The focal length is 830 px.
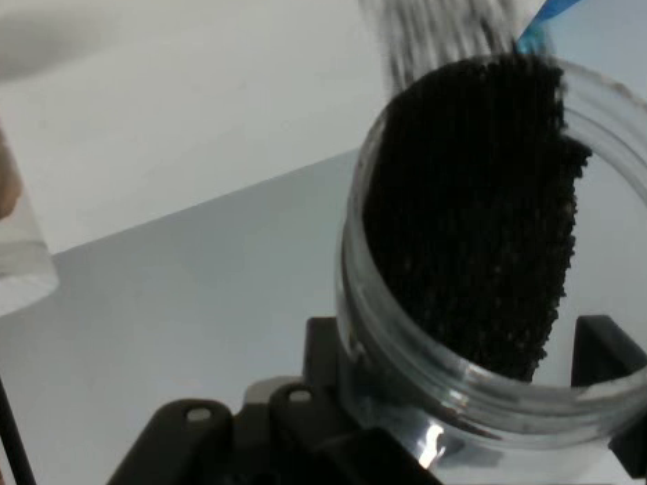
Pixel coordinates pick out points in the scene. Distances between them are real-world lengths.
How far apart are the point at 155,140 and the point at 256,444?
0.478m

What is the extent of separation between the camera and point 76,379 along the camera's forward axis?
1.103 meters

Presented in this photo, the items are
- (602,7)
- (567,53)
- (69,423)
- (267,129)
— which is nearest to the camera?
(267,129)

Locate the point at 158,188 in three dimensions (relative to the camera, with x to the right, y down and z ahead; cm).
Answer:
(-13.7, -4.5, 69.6)

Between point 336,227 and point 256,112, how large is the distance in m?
0.368

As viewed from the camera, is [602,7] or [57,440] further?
[57,440]

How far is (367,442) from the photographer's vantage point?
0.388 ft

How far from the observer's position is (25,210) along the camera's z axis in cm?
38.0

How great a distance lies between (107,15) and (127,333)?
0.716m

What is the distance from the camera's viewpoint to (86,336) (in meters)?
1.096

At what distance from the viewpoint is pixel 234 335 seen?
1.026 meters

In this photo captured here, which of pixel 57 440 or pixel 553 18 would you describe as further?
pixel 57 440

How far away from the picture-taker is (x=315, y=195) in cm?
97.7

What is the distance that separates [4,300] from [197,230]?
0.663m

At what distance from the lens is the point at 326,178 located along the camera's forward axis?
3.184 feet

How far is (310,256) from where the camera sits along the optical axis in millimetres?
985

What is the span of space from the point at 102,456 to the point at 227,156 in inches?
22.57

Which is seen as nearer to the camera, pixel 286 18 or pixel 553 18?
pixel 286 18

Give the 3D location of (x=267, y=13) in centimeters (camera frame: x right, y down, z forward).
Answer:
(-3.2, -13.0, 47.5)

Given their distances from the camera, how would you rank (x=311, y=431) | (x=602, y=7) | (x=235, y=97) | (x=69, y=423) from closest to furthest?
(x=311, y=431), (x=235, y=97), (x=602, y=7), (x=69, y=423)

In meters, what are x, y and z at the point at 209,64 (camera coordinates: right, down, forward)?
(-0.069, -0.108, 0.509)

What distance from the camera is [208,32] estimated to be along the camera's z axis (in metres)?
0.470

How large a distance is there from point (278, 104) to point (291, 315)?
16.72 inches
